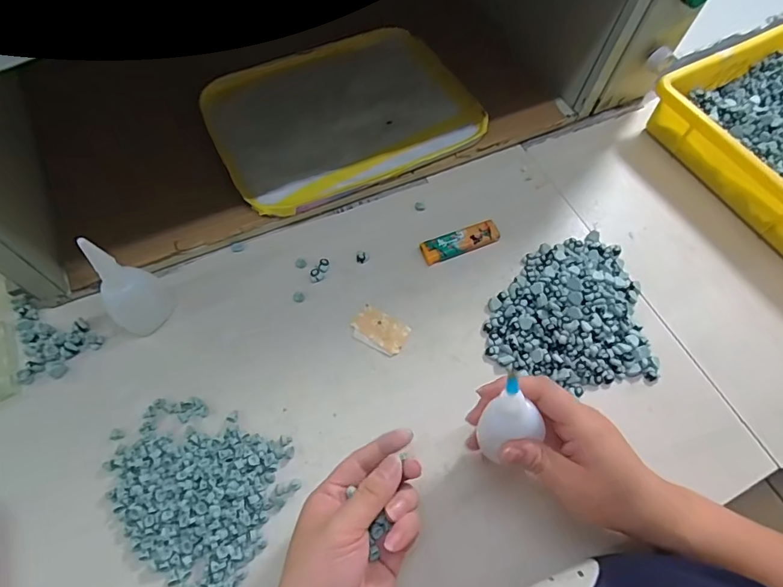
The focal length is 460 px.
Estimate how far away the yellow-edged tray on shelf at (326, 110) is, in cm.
49.8
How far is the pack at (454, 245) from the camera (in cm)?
45.0
